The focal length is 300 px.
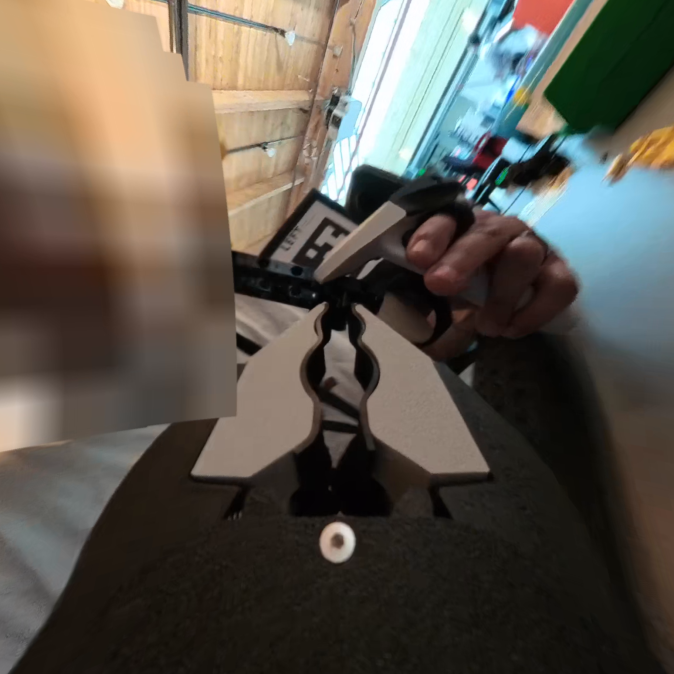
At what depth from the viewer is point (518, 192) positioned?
653mm

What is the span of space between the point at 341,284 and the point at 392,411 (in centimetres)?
7.9

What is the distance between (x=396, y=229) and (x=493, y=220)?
5.8 centimetres

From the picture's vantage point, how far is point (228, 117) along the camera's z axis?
3.55 meters

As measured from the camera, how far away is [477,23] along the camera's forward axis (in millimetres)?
4489

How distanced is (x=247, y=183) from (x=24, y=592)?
5.23 metres

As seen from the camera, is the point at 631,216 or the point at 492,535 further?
the point at 631,216

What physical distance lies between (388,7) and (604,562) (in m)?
6.76

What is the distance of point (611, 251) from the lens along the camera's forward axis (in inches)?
9.42

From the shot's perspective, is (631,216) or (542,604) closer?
(542,604)

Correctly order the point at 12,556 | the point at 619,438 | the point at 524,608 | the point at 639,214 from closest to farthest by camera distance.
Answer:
the point at 524,608
the point at 619,438
the point at 12,556
the point at 639,214

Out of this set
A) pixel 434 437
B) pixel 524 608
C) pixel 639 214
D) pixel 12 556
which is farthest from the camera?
pixel 639 214

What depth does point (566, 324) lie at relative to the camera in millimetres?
185

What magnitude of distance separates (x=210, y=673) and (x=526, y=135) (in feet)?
4.12

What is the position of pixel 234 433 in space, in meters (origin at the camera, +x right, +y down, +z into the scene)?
(-0.025, 0.024, 0.074)

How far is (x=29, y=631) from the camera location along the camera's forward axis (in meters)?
0.20

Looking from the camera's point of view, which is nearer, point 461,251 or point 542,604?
point 542,604

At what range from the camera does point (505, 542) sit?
0.171 ft

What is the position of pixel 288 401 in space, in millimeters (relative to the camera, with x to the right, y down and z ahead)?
(-13, 18, 82)

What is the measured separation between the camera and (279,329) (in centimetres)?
35.4

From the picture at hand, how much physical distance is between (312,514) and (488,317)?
16.9 cm

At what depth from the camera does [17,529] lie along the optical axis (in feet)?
0.72

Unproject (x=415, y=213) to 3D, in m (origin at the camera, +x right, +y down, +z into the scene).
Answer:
(0.041, -0.065, 0.157)
